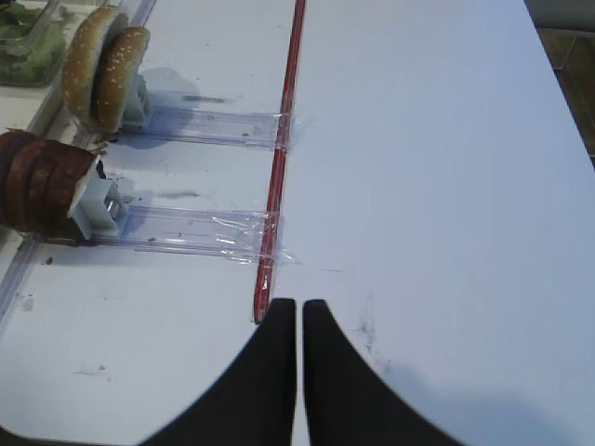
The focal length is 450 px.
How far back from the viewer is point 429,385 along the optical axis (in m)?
0.279

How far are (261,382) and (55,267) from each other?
284 mm

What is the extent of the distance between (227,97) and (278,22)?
5.14 inches

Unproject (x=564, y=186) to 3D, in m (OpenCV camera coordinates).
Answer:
(0.218, -0.019, 0.378)

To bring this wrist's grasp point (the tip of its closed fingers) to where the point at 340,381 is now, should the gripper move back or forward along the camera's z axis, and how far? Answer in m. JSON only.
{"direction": "back", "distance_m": 0.040}

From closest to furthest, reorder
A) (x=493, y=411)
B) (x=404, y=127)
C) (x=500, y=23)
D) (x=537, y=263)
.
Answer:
(x=493, y=411) → (x=537, y=263) → (x=404, y=127) → (x=500, y=23)

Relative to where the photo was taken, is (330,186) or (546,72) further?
(546,72)

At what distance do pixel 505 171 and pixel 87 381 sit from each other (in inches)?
13.62

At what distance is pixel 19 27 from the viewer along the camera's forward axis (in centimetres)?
43.3

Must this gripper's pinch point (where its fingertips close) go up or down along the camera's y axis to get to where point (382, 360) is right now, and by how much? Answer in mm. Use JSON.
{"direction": "down", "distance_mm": 62}

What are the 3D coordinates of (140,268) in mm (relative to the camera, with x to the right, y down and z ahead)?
(-110, 41, 316)

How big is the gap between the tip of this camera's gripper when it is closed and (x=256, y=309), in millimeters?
188

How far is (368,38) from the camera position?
48.7 cm

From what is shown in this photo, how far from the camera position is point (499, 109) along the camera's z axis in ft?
1.410

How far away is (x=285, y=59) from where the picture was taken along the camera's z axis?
0.460 metres

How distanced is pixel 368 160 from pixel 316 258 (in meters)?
0.107

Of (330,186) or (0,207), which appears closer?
(0,207)

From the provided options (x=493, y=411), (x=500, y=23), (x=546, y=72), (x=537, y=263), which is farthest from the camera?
(x=500, y=23)

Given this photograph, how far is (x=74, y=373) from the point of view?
0.896 ft

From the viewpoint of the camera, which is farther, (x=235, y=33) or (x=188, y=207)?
(x=235, y=33)

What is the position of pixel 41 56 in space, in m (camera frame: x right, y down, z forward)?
(-0.232, -0.137, 0.411)

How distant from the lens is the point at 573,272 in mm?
330

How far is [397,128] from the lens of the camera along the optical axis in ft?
1.341

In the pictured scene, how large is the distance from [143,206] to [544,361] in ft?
0.973

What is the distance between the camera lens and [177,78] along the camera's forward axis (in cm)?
43.4

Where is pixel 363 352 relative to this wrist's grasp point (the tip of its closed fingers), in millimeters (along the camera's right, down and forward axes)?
(41, 58, 169)

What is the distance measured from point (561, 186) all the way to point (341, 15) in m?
0.293
